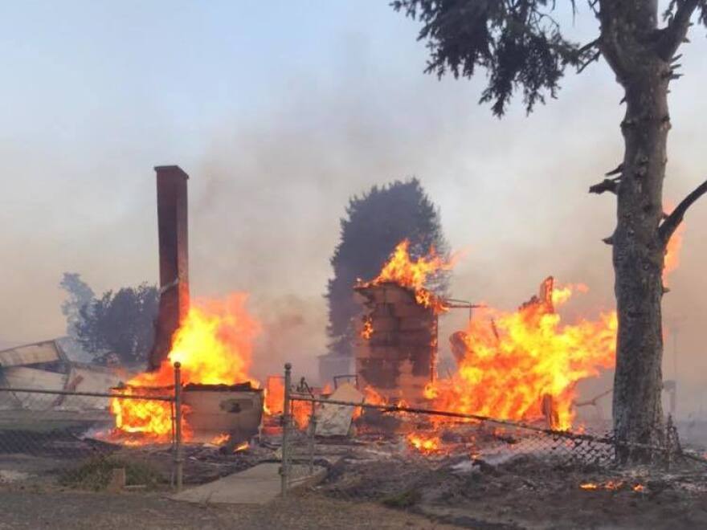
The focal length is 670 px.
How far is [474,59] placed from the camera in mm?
11906

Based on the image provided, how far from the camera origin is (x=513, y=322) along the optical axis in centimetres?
1831

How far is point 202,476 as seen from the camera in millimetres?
10492

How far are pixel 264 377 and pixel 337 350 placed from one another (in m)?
5.96

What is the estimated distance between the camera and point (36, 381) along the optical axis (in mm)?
27672

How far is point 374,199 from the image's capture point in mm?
58750

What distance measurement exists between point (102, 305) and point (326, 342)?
77.1 feet

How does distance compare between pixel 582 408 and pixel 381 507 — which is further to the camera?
pixel 582 408

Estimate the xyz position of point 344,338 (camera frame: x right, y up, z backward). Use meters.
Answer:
(-0.71, -5.67, -51.59)

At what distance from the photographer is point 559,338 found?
57.3 ft

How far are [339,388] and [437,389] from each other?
9.44ft

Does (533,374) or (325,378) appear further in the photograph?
(325,378)

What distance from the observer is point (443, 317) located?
63625 millimetres

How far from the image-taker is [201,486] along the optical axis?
354 inches

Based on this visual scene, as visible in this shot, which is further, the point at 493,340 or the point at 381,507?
the point at 493,340

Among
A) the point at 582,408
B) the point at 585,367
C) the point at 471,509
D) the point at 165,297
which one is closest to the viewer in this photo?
the point at 471,509

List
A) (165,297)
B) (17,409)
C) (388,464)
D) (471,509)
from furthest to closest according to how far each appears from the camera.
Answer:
(17,409)
(165,297)
(388,464)
(471,509)

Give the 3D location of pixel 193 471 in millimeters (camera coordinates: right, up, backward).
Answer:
(-2652, -3423, -11062)

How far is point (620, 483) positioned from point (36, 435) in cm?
1449

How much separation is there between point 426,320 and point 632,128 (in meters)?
10.8

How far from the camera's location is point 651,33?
9875mm

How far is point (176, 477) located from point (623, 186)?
752 cm

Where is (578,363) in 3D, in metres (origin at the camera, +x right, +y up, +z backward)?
(5.83, -2.56, -17.36)
